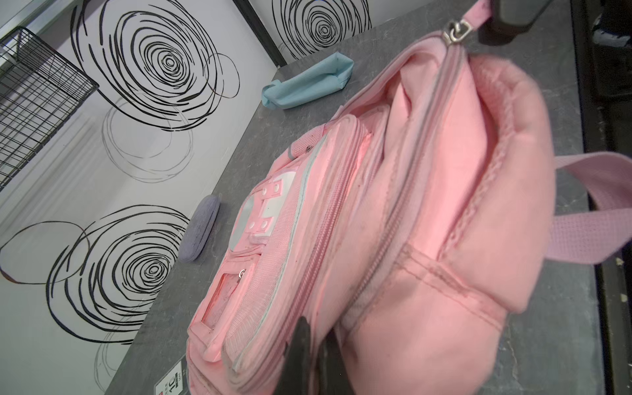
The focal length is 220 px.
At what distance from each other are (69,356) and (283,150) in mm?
622

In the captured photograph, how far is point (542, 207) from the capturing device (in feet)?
0.255

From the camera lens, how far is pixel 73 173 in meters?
0.461

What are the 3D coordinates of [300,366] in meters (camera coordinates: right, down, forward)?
(-0.004, 0.046, 0.066)

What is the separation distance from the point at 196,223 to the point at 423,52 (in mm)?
547

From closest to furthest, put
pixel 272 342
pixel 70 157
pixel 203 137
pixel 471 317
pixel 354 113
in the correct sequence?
pixel 471 317 < pixel 272 342 < pixel 354 113 < pixel 70 157 < pixel 203 137

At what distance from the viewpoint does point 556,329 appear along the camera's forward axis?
19.1cm

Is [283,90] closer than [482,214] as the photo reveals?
No

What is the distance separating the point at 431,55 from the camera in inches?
4.68

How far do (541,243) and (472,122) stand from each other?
0.049m

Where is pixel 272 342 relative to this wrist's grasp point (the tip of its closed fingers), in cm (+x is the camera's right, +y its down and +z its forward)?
(-2.2, 2.2, 2.9)

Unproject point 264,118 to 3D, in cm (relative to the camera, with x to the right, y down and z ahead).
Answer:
(-15.2, -23.6, 67.7)

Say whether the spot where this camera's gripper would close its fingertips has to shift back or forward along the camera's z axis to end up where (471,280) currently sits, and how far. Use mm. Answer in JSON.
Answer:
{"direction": "back", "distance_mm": 17}

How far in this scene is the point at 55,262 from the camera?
17.76 inches

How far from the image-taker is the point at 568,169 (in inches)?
9.29

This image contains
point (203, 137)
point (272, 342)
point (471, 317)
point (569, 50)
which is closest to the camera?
point (471, 317)

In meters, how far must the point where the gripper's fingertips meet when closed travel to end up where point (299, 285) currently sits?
0.034

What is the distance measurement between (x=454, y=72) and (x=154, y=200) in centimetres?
67.3

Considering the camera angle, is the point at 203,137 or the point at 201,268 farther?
the point at 203,137

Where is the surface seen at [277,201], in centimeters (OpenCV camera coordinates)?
(-4.4, 0.1, 26.8)

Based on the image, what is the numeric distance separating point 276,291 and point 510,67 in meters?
0.161

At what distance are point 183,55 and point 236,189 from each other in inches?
14.76

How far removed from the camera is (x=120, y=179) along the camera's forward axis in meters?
0.520

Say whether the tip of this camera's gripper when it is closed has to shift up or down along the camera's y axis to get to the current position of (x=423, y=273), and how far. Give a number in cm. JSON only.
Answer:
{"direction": "up", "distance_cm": 2.6}

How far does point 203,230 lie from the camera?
52.5 centimetres

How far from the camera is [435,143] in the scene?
0.090m

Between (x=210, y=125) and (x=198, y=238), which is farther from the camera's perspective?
(x=210, y=125)
